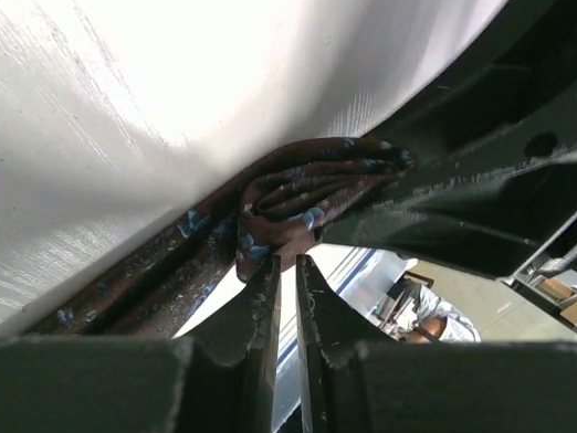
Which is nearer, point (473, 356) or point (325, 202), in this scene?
point (473, 356)

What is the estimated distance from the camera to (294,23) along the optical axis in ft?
0.41

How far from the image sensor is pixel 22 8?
67mm

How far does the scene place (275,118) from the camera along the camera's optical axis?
0.15m

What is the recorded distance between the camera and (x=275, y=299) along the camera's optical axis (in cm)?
11.5

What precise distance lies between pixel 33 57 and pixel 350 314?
77 mm

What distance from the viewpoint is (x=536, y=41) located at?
0.16m

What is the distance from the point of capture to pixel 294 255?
0.14m

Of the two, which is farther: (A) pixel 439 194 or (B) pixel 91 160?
(A) pixel 439 194

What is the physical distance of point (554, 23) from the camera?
15.4 cm

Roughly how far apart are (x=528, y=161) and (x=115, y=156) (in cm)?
11.6

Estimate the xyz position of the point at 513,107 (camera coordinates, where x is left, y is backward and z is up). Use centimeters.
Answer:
(-8.8, -16.5, 4.3)

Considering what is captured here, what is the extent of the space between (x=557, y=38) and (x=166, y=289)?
0.17m

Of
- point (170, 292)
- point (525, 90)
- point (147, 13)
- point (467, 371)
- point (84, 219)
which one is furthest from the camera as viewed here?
point (525, 90)

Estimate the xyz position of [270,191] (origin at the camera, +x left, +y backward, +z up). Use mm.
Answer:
(6, -142, 8)

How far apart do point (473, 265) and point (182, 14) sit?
0.12m

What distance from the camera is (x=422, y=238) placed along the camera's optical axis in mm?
157

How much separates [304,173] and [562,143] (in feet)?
0.26

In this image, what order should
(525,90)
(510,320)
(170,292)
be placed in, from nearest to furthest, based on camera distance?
(170,292), (525,90), (510,320)

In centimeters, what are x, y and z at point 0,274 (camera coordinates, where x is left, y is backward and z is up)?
(6.5, -9.5, -1.3)

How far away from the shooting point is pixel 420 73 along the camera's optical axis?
24.2cm

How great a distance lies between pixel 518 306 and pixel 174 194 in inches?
175.20
